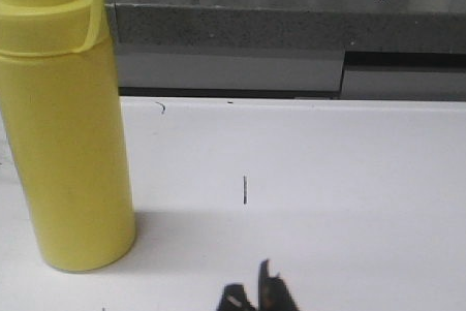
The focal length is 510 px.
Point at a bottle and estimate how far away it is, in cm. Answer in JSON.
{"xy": [47, 43], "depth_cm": 23.9}
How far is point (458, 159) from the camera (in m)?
0.451
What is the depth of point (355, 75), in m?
0.536
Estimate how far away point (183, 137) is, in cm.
46.8
